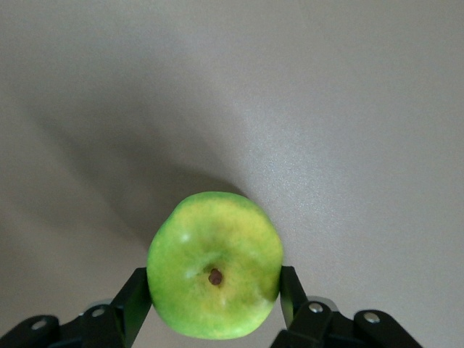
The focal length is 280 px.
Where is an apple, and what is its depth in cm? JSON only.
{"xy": [216, 250], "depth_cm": 13.1}
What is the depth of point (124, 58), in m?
0.18
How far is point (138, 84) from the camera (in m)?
0.18
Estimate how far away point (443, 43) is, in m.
0.19
